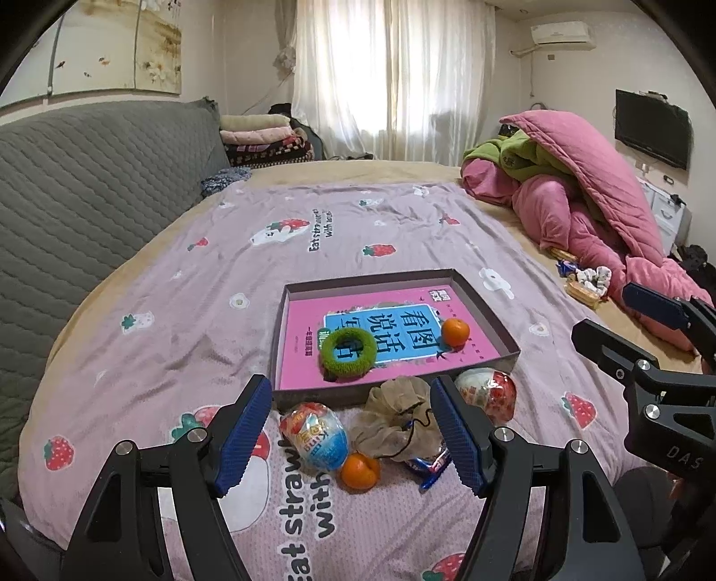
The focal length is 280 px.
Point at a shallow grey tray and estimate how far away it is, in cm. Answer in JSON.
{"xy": [492, 322], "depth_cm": 36.9}
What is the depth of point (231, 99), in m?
1.97
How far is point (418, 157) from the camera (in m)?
2.62
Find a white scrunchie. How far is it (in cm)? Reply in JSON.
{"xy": [585, 280], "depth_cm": 46.2}
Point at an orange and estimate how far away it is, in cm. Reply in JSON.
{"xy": [456, 333], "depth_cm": 34.5}
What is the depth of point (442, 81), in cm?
208.5
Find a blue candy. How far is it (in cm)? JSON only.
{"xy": [430, 467], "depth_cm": 21.8}
